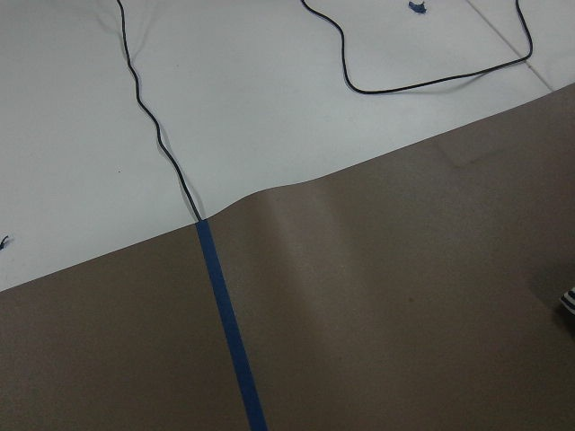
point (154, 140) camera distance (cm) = 51.4
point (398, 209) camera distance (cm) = 31.4
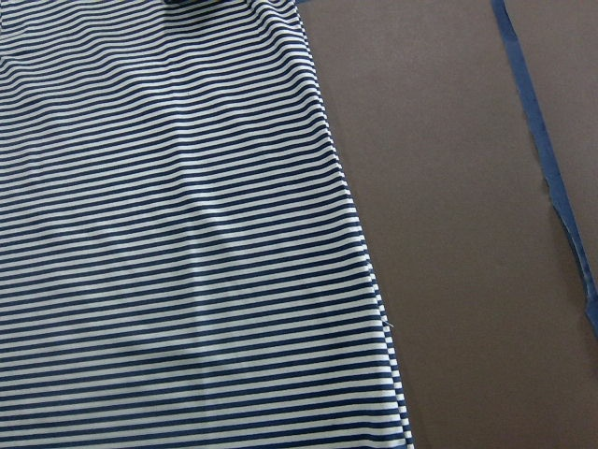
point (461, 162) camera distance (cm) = 27.8
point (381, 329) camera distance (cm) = 25.3
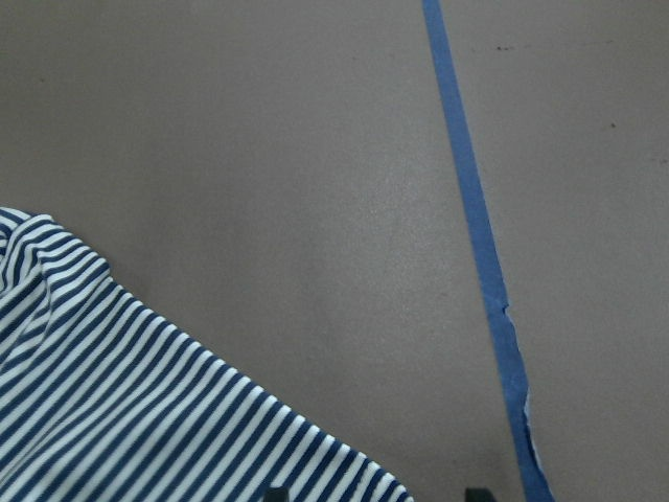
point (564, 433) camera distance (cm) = 17.3
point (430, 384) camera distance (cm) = 18.2
